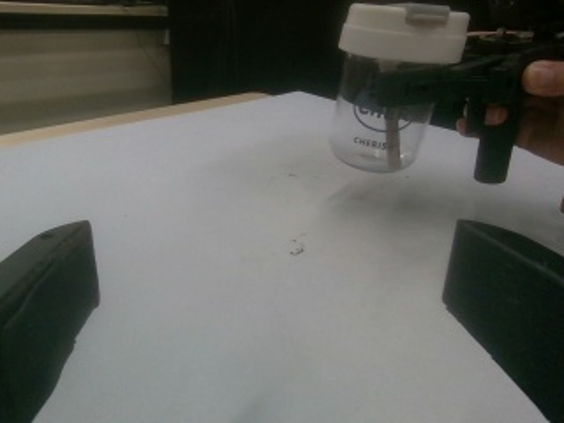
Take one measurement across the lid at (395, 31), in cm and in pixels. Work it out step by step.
Actual size ≈ 7.7 cm
Endpoints: (342, 27), (465, 37)
Size in the image = √((465 - 342)² + (37 - 27)²) = 123 px
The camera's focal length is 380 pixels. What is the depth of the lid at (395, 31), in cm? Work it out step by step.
Distance = focal length · actual size / size in the image = 380 · 7.7 / 123 = 23.8 cm
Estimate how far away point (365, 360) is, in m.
0.19
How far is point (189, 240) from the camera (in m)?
0.27
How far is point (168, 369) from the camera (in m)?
0.18
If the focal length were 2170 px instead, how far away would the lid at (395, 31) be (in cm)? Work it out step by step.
Distance = focal length · actual size / size in the image = 2170 · 7.7 / 123 = 135.8 cm
